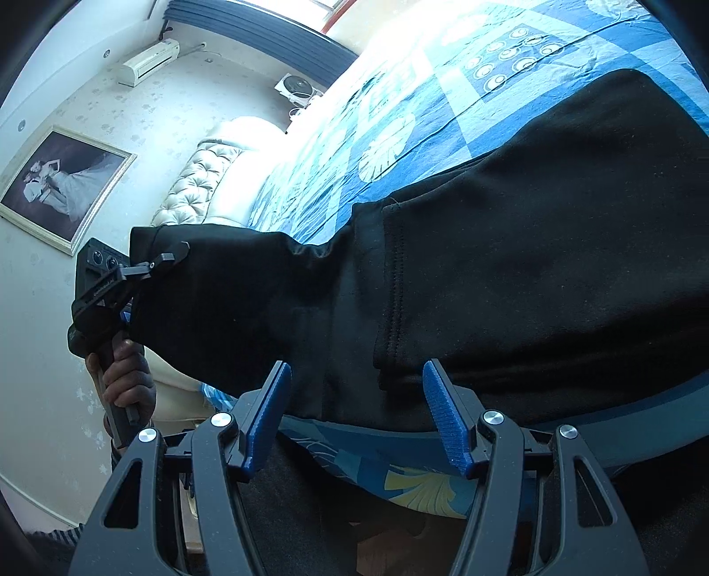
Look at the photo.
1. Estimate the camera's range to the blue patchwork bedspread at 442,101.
0.263 m
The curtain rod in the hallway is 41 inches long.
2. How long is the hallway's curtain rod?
The hallway's curtain rod is 41 inches long.
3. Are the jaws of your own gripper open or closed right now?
Open
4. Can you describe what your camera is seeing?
A black garment is held up by another hand-held gripper beside a bed in a bedroom, with my own gripper's jaws in the foreground.
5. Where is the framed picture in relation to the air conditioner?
The framed picture hangs on the wall below the air conditioner.
